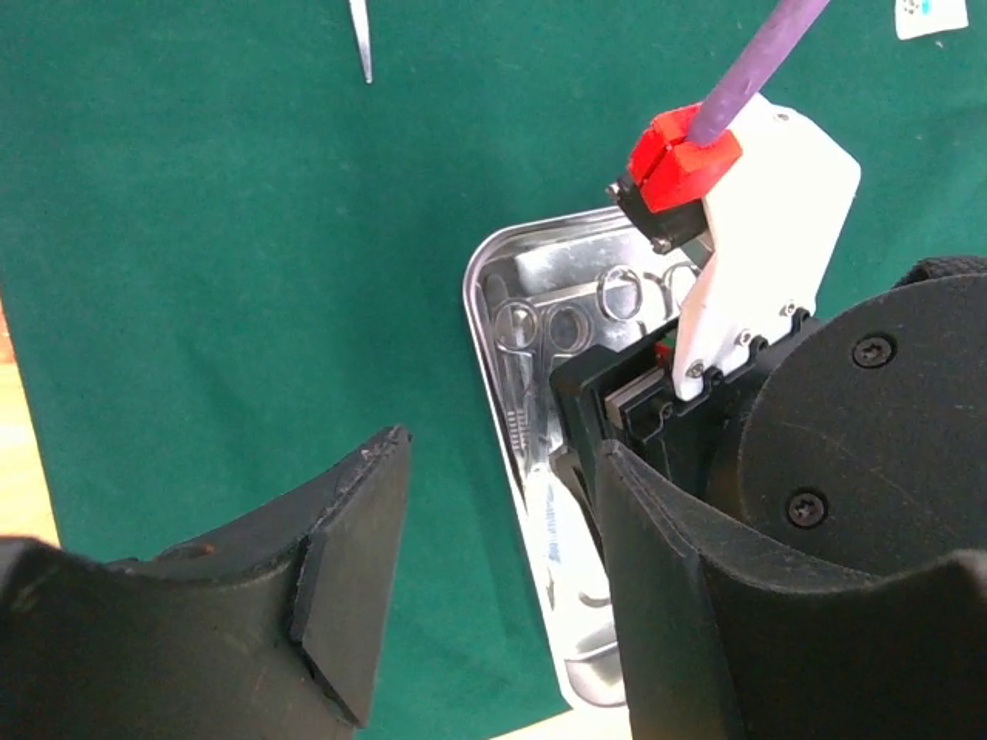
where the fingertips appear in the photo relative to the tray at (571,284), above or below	Below.
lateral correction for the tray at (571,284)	Right.
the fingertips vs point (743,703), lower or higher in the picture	Higher.
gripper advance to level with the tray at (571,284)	0.16 meters.
